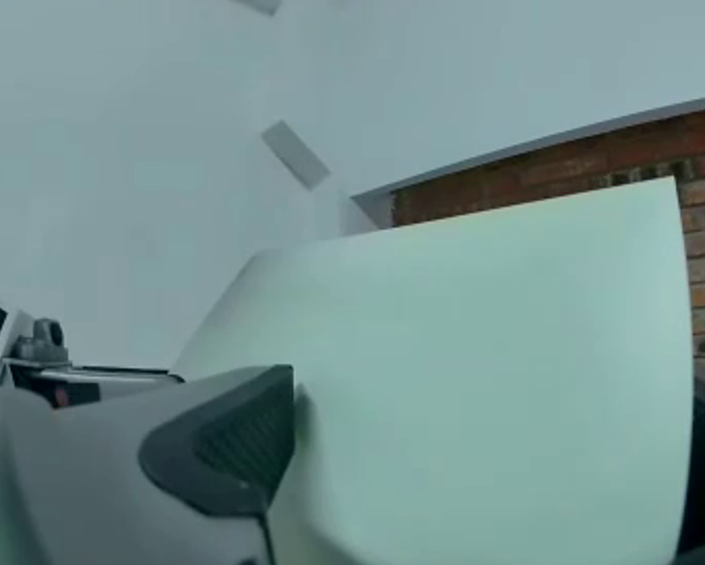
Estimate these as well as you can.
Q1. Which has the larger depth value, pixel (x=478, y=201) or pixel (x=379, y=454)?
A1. pixel (x=478, y=201)

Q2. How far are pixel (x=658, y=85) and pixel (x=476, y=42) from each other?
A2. about 44.3 centimeters

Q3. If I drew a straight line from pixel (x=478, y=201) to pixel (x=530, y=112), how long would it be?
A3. about 31.5 centimeters

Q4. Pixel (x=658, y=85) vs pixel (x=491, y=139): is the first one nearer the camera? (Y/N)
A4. Y

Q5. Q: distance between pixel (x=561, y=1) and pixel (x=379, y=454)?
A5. about 82.4 centimeters

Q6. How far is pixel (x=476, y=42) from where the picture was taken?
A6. about 57.4 centimeters

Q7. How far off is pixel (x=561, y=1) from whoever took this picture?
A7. about 39.6 centimeters

